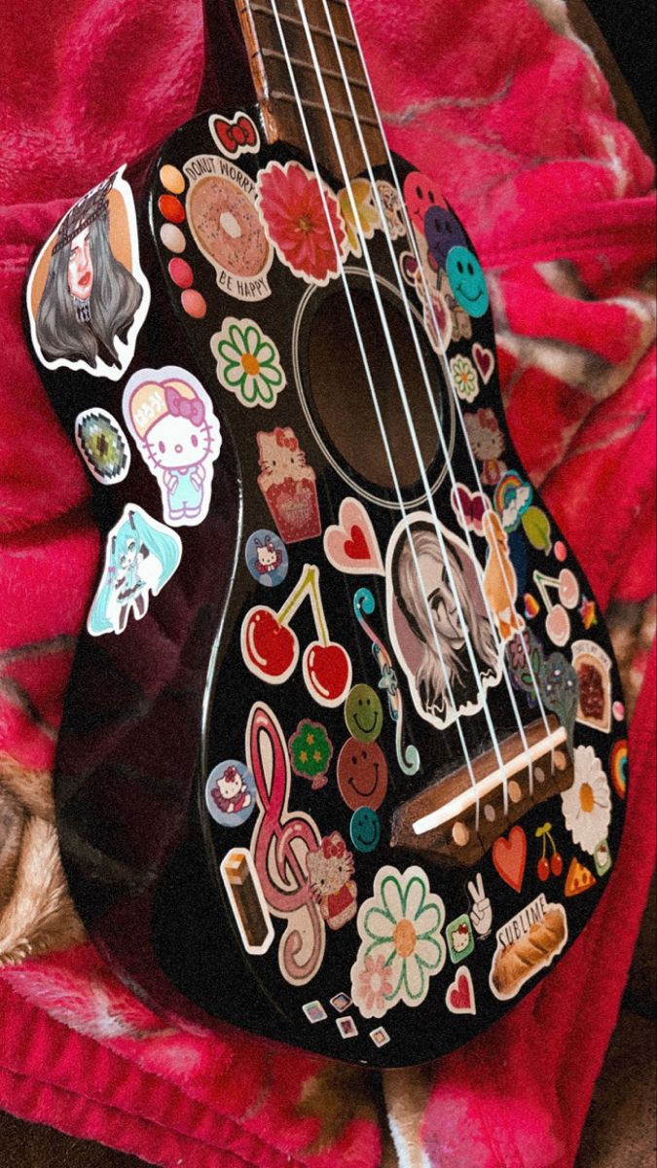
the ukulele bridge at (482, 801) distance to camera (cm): 40
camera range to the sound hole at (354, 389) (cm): 41
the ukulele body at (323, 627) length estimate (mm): 231
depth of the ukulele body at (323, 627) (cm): 38
